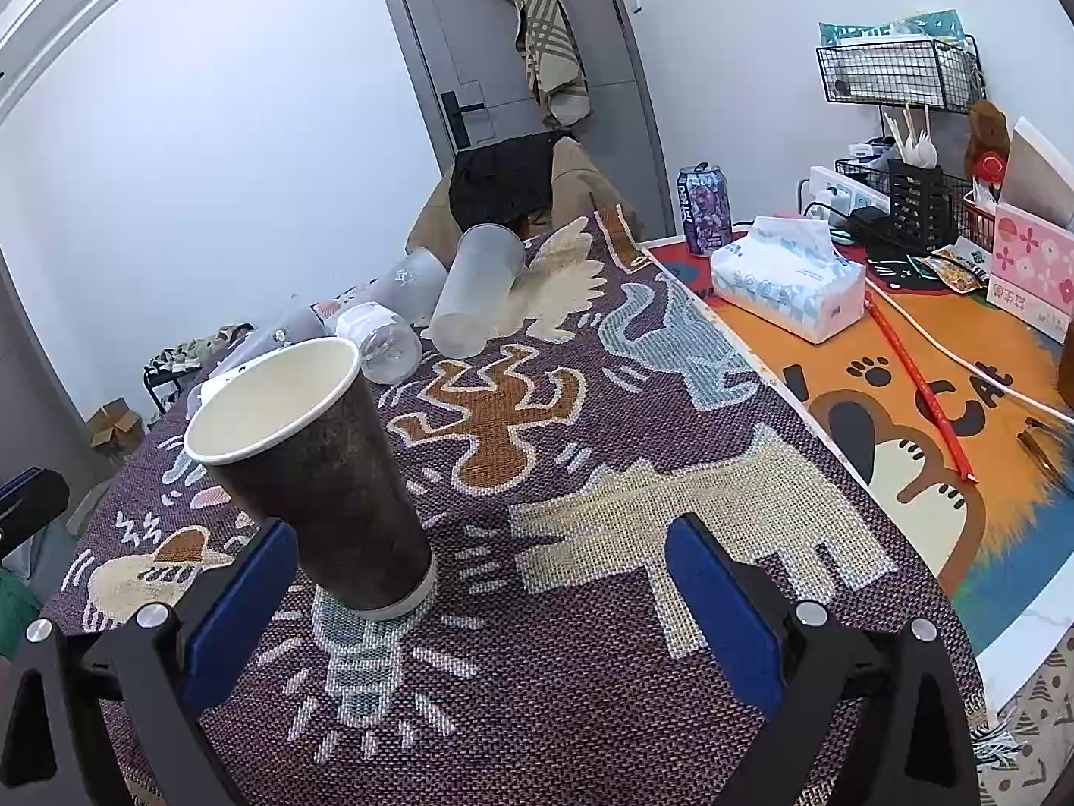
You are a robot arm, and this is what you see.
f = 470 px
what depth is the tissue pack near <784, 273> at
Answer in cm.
33.3 cm

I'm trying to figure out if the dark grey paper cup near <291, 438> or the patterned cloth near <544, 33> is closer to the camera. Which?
the dark grey paper cup

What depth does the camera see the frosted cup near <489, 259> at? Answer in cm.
52.5 cm

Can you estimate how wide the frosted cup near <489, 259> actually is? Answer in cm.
6.7 cm

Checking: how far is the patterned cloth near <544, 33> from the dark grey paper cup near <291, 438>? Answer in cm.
173.5 cm

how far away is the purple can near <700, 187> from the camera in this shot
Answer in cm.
48.1 cm

